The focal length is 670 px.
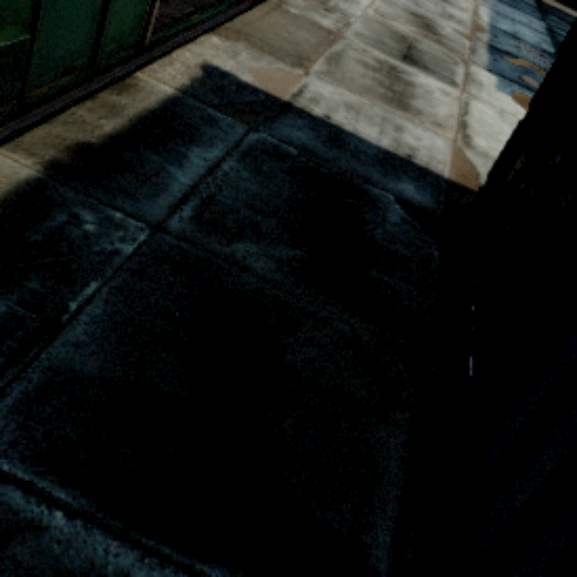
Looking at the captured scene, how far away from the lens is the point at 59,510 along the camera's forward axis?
286cm

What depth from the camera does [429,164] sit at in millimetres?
6760

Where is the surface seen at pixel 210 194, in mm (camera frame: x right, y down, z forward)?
(-553, -727, 4906)

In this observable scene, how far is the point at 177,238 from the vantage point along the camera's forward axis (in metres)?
4.39

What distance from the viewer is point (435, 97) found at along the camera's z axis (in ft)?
28.0

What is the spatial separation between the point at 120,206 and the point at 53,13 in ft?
4.20

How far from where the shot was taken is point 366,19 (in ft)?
33.9

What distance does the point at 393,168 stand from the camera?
637cm

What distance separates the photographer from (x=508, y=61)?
1173 cm

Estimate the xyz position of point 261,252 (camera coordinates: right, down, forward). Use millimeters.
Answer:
(-170, -278, 4591)

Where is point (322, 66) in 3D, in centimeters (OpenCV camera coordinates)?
(43, -276, 788)

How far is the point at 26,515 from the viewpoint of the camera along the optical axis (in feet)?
9.18

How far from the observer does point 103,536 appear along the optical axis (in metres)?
2.84
